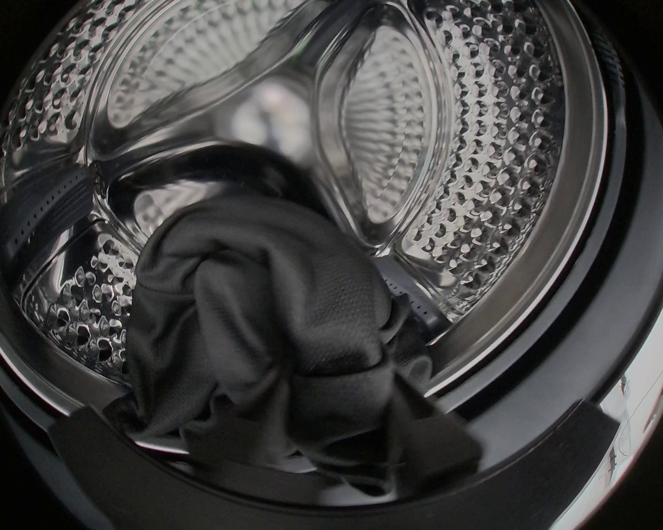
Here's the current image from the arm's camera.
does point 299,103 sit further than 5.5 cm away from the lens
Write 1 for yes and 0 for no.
1
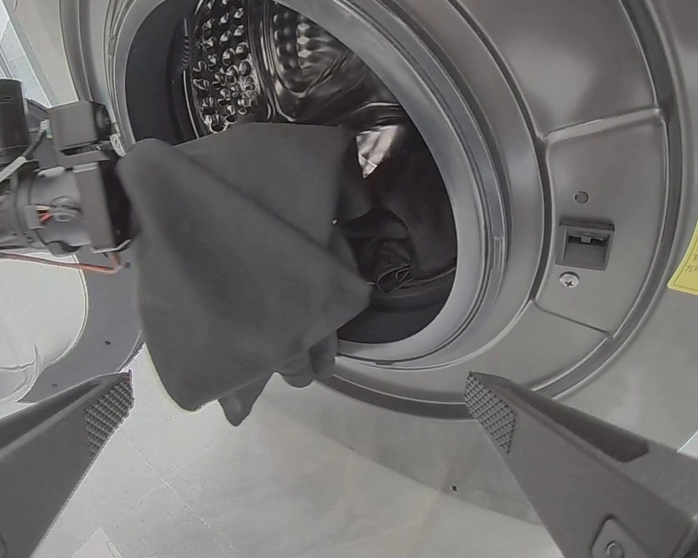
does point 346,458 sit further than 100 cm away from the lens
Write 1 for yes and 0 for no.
0
